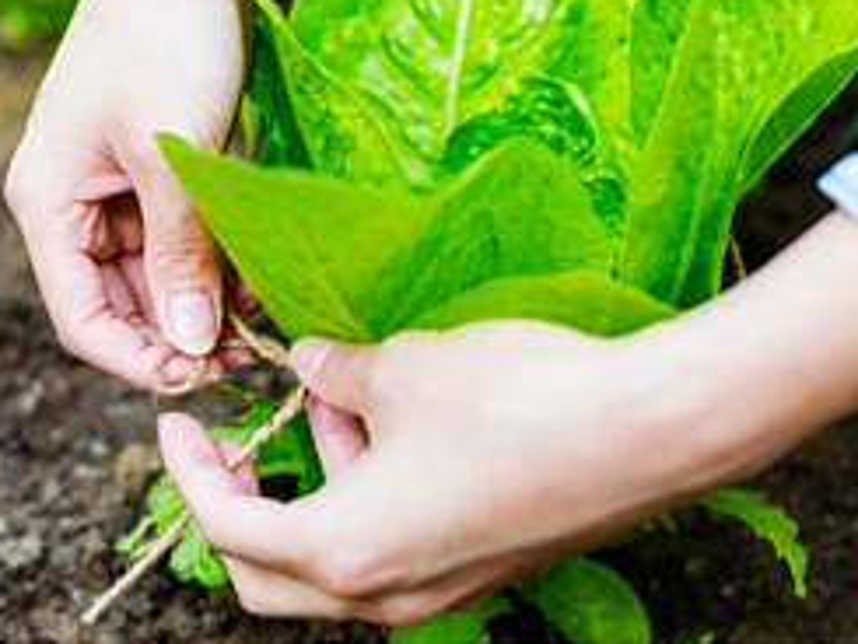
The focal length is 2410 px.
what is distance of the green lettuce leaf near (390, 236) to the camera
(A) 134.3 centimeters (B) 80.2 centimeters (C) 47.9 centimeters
(B) 80.2 centimeters
